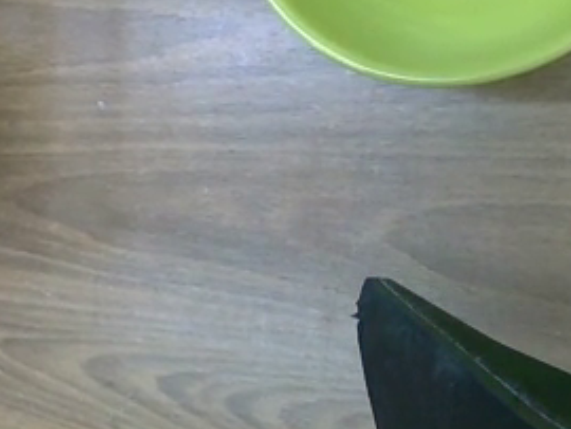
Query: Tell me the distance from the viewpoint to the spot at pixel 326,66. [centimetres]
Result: about 27.8 centimetres
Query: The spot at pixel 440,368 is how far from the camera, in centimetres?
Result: about 11.1 centimetres
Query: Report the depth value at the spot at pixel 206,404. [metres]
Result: about 0.311 metres
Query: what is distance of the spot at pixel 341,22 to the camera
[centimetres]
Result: about 22.2 centimetres
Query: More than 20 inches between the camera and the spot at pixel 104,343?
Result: no
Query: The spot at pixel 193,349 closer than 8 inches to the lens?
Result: no
